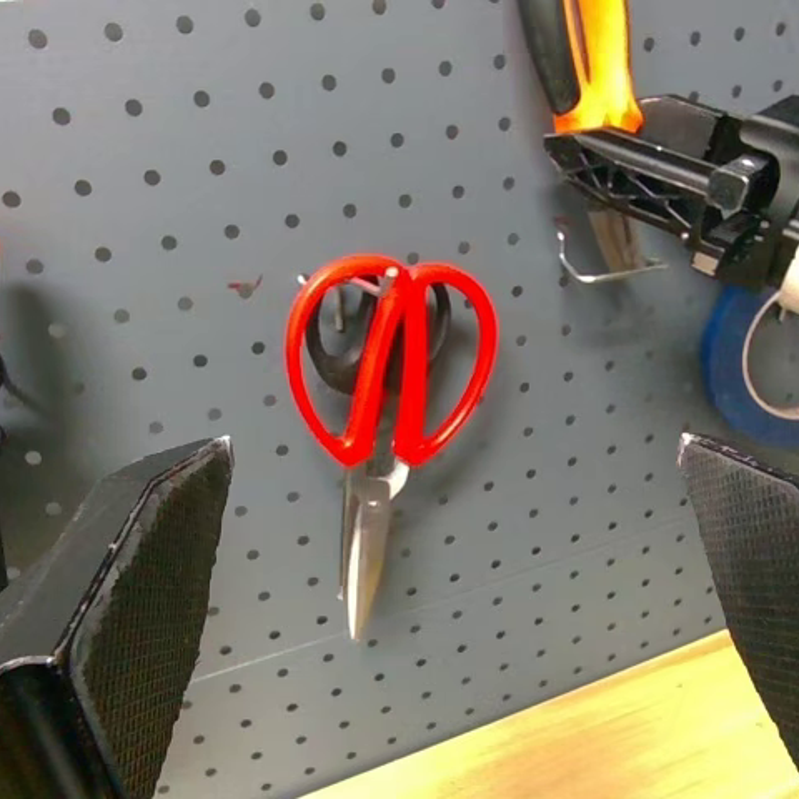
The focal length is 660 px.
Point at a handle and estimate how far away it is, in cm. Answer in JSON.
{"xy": [413, 448], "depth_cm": 27.0}
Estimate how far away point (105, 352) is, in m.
0.26
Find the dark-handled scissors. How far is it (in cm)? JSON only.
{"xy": [398, 312], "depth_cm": 24.8}
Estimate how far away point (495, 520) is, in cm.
34.2
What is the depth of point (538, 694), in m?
0.39
